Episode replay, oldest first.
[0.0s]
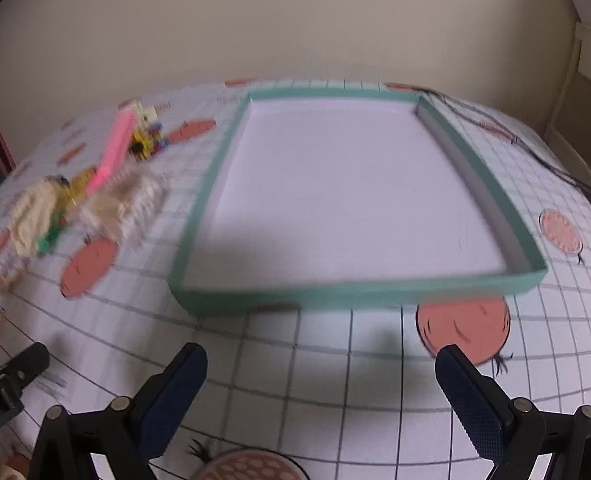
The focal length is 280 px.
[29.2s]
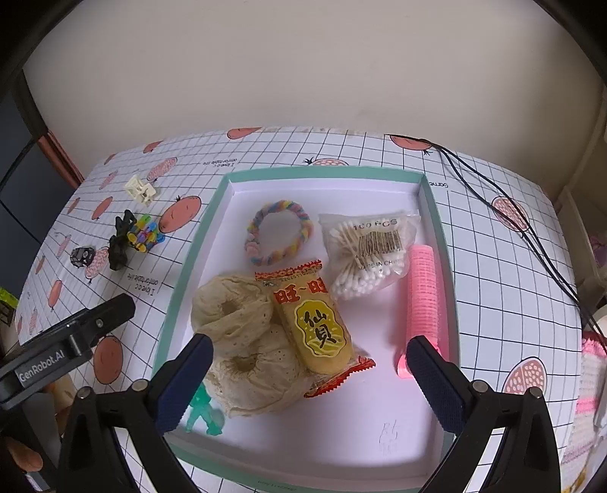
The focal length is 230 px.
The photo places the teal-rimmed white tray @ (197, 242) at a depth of twenty-one centimetres.
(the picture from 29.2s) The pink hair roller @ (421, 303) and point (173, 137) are sixty-two centimetres apart.
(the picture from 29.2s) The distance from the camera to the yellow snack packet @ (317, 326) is fifteen centimetres.
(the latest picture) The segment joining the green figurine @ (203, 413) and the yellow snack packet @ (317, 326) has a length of twelve centimetres.
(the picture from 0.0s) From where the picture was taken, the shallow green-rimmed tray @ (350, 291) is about thirteen centimetres away.
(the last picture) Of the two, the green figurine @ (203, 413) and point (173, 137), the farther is point (173, 137).
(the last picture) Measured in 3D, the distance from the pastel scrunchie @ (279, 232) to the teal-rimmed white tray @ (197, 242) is eight centimetres.
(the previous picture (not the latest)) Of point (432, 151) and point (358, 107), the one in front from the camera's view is point (432, 151).
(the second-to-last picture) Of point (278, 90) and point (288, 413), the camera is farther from point (278, 90).
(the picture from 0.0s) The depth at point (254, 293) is thirteen centimetres.
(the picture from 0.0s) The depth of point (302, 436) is eleven centimetres.
